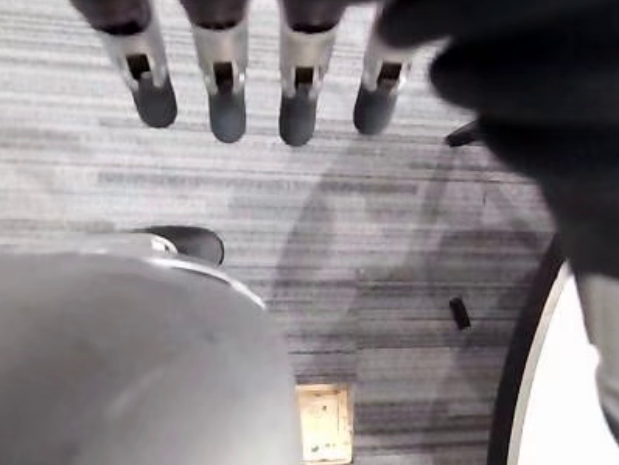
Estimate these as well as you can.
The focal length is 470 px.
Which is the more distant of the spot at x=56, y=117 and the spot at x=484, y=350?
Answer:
The spot at x=484, y=350.
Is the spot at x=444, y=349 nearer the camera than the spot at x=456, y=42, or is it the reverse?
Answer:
The spot at x=456, y=42.
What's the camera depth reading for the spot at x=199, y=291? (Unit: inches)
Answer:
6.2 in.
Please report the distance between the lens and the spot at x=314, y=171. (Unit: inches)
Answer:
24.7 in.
